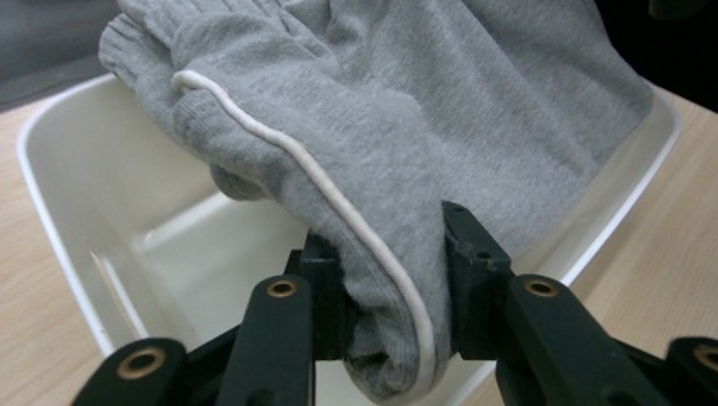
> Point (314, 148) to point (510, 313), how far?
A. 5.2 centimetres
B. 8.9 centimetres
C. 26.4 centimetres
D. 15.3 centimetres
A.
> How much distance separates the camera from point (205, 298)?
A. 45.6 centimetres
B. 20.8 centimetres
B.
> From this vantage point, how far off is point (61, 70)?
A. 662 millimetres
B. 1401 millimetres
B.
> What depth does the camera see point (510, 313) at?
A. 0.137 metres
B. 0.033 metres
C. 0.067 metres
C.
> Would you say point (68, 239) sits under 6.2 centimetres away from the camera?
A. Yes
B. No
B.
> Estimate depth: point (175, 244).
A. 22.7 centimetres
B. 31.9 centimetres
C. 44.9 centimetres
A.
